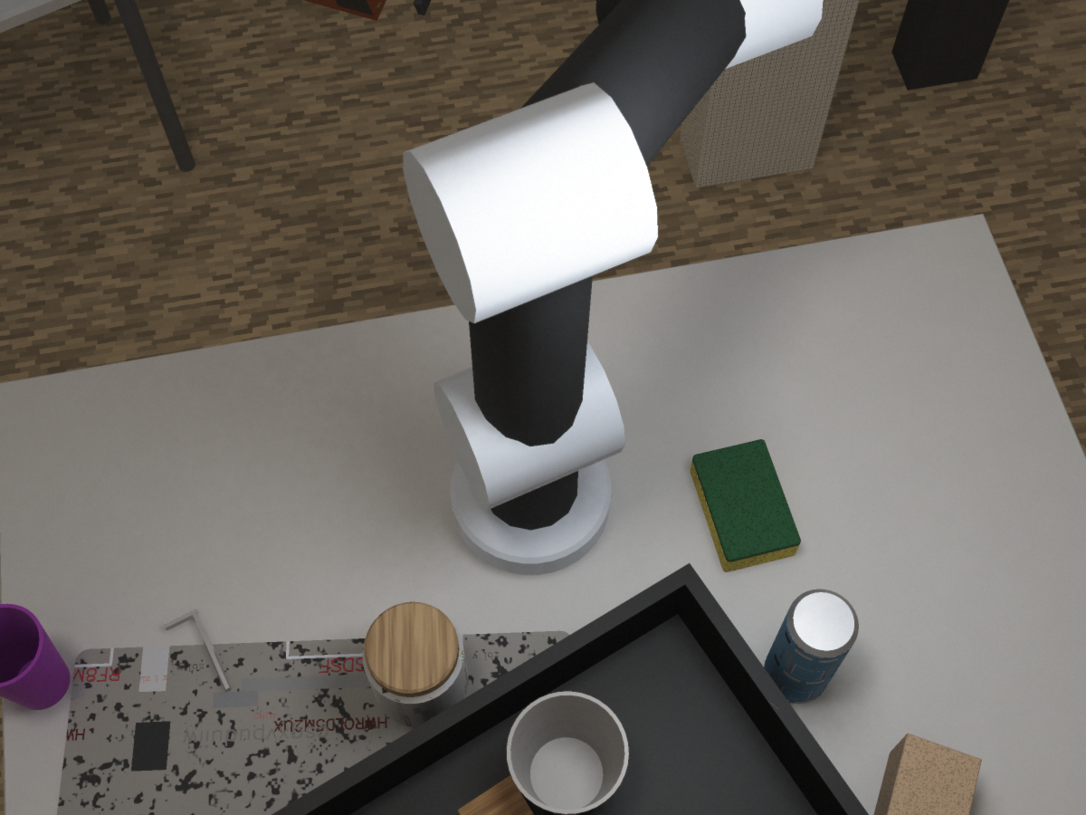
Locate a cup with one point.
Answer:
(20, 653)

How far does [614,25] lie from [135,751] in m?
0.68

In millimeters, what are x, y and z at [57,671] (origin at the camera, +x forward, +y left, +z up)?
(1099, 387, -210)

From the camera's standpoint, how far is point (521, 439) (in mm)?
1008

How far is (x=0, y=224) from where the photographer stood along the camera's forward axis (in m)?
2.29

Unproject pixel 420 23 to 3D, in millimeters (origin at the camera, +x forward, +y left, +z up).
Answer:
(2482, 221, 689)

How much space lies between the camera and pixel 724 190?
231.0 cm

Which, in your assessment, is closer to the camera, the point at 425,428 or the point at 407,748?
the point at 407,748

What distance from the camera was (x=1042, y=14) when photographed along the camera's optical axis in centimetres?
248.5

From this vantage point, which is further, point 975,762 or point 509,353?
point 975,762

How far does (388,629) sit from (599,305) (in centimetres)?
40.2

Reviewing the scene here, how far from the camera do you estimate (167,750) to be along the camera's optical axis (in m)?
1.11

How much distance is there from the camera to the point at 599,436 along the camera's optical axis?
103.3 centimetres

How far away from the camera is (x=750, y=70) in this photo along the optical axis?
2.07m

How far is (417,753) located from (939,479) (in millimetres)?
517

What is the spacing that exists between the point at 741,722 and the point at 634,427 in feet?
0.92

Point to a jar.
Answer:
[414, 663]

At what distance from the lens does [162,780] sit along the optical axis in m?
1.10

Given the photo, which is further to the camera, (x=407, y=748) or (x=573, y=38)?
(x=573, y=38)
